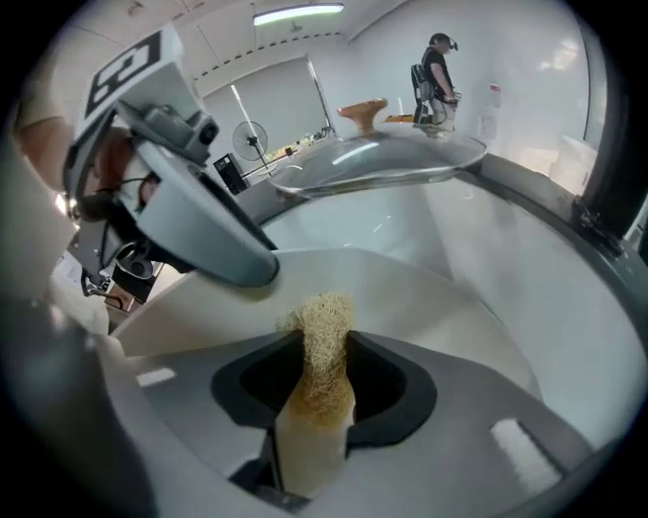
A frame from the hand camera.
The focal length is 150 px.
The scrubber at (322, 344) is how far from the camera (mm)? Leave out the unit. 95
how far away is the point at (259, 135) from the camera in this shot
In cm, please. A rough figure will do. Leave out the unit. 251
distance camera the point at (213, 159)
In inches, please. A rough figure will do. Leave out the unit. 96
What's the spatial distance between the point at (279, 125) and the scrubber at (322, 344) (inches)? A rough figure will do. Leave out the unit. 157
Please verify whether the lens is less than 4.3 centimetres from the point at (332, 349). No.
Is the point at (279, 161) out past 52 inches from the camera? Yes.
